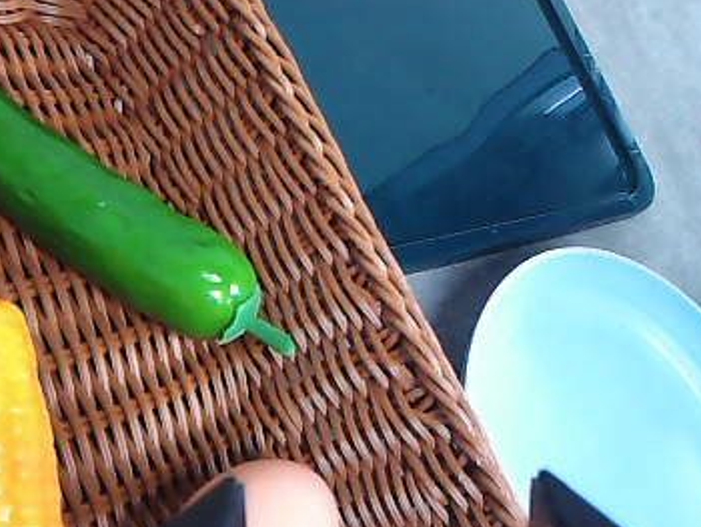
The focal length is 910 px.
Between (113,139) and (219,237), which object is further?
(113,139)

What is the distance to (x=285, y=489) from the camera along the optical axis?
25.4 cm

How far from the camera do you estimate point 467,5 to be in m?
0.486

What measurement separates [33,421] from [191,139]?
12.9 cm

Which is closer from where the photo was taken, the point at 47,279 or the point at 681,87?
the point at 47,279

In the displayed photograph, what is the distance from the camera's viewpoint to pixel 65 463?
0.261 metres

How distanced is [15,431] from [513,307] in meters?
0.229

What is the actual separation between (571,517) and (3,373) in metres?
0.151

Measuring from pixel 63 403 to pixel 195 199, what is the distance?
83 mm

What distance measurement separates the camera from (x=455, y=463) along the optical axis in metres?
0.276

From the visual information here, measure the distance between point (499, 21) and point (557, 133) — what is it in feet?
0.233

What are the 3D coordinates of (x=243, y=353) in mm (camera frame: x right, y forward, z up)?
(-36, 305, -30)

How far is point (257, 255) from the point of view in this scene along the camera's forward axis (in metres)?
0.303

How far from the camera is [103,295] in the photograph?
0.947 ft

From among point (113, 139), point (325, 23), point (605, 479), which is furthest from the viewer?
point (325, 23)

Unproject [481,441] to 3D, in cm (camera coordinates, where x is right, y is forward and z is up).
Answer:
(4.1, 27.8, -5.5)

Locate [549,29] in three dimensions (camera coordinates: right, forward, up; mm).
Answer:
(114, 520, 135)

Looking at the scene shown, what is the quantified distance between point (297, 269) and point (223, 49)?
0.079m

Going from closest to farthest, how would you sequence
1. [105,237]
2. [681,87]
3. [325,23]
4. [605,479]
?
[105,237]
[605,479]
[325,23]
[681,87]

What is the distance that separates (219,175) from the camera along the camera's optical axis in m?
0.310

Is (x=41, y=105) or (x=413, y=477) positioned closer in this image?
(x=413, y=477)

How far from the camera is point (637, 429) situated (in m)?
0.411

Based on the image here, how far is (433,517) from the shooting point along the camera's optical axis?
0.916 ft
